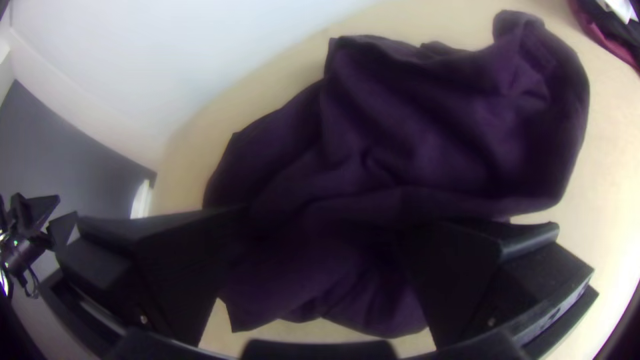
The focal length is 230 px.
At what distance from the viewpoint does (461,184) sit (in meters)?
0.09

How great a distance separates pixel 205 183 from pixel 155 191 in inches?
13.62

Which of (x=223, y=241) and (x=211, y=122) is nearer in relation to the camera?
(x=223, y=241)

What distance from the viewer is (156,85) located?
1.934 feet

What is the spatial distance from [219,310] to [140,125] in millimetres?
957

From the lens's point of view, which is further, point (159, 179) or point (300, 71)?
point (159, 179)

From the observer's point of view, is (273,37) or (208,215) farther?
(273,37)

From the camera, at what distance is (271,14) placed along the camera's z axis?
0.43m

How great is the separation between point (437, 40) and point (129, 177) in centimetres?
169.9

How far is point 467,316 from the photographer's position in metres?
0.04

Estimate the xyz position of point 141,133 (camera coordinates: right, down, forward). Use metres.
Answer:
(-0.862, -0.092, 0.853)

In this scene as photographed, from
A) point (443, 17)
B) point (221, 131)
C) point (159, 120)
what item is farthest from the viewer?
point (159, 120)

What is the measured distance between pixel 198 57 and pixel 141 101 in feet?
1.25

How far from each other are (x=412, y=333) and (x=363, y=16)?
1.258 feet

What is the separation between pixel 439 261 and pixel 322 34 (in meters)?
0.37

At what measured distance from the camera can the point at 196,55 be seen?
504 millimetres

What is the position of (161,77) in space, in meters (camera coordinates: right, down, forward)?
(-0.495, -0.236, 0.559)

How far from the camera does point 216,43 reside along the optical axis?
48.1cm

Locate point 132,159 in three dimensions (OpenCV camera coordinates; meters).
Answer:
(-1.253, 0.041, 1.143)

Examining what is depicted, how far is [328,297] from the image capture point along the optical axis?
0.11 meters

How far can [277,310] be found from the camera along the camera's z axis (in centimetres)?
11.2

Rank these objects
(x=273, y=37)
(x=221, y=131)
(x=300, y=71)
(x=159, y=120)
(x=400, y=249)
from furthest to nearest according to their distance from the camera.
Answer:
(x=159, y=120), (x=273, y=37), (x=221, y=131), (x=300, y=71), (x=400, y=249)

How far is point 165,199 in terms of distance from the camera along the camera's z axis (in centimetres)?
44.9
